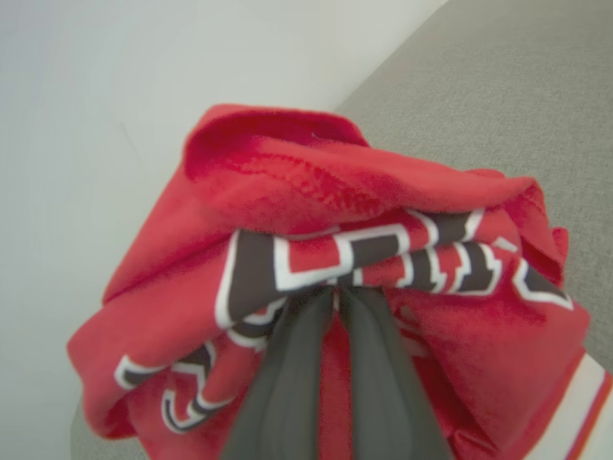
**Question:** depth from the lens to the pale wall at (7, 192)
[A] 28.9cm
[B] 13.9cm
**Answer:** [A] 28.9cm

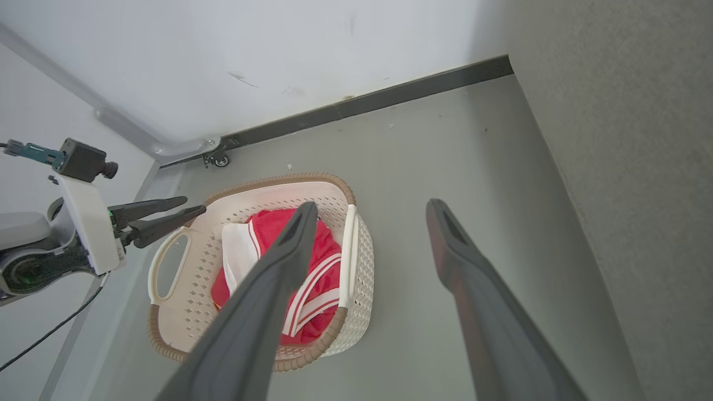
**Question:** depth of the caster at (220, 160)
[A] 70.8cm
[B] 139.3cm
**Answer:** [A] 70.8cm

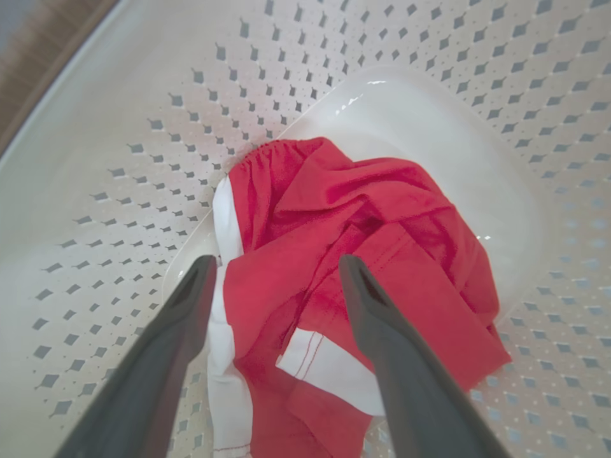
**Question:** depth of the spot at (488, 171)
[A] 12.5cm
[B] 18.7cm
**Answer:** [B] 18.7cm

